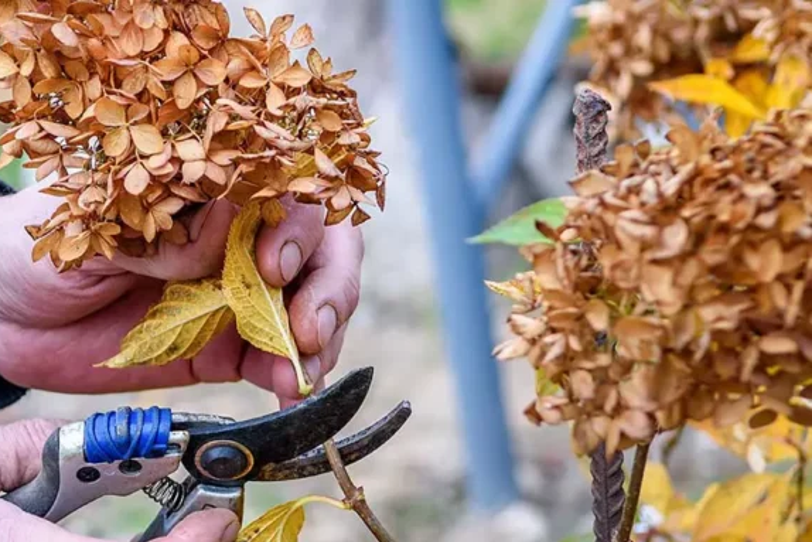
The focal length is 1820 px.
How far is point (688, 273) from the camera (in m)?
0.427
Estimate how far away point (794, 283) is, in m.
0.426
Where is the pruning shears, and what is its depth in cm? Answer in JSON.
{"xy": [200, 453], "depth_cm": 53.9}
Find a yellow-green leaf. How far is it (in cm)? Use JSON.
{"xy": [258, 296], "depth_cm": 54.5}
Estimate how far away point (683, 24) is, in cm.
72.1
